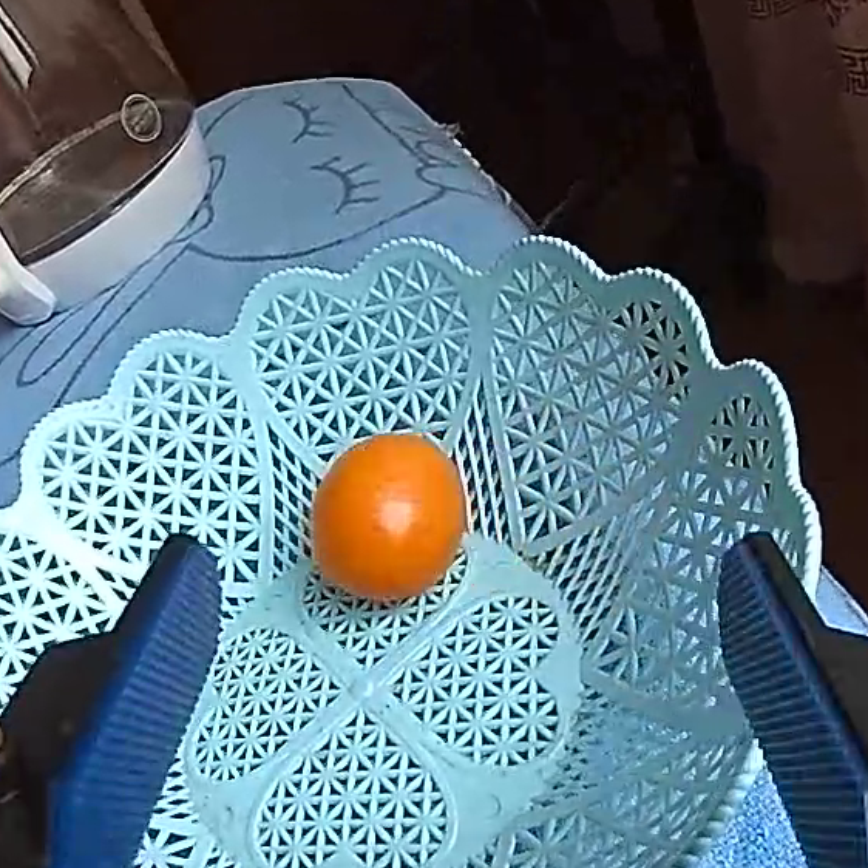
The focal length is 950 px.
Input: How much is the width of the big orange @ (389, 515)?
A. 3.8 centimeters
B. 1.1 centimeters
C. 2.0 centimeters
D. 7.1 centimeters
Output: A
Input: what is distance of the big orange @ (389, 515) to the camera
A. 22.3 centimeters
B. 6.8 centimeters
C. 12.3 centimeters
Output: A
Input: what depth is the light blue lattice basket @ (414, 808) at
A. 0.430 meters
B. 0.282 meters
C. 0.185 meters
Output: C
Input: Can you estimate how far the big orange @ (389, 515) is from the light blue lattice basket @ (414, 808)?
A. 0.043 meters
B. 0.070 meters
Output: B
